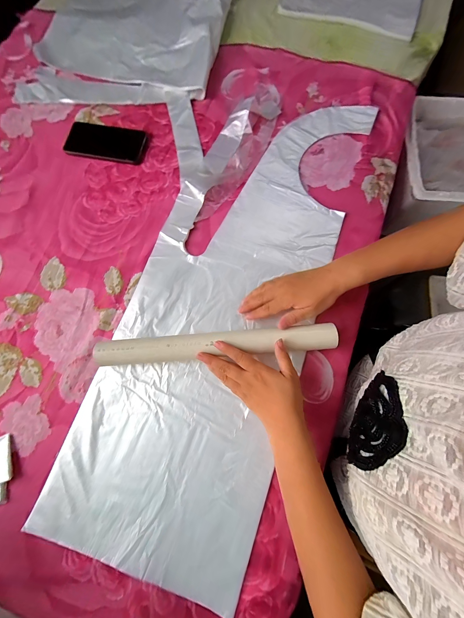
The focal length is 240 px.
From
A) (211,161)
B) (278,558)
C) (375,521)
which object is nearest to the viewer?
(375,521)

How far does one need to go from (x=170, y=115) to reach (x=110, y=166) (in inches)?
6.37

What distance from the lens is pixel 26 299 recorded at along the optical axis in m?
0.413

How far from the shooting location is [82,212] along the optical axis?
45.4 centimetres

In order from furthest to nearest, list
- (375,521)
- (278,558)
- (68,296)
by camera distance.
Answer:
1. (68,296)
2. (278,558)
3. (375,521)

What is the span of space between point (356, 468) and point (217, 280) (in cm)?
31.2

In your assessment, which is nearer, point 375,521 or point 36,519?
point 375,521

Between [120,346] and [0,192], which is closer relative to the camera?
[120,346]

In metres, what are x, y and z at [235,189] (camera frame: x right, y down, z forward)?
(0.008, -0.229, 0.457)

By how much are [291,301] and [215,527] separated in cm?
32.8

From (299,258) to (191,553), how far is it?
1.506 feet

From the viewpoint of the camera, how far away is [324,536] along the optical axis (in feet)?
0.749

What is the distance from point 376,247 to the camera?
323mm

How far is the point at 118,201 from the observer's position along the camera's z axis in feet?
1.506

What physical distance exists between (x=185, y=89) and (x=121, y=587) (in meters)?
0.843

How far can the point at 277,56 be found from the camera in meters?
0.511

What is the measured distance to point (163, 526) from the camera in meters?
0.320

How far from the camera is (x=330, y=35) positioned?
0.531m

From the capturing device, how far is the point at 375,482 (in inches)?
8.38

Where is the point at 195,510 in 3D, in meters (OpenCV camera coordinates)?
(-0.051, 0.279, 0.323)

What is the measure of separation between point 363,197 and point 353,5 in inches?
18.23

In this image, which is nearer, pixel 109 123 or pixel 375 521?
pixel 375 521

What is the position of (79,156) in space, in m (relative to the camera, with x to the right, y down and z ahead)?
(-0.306, -0.305, 0.478)
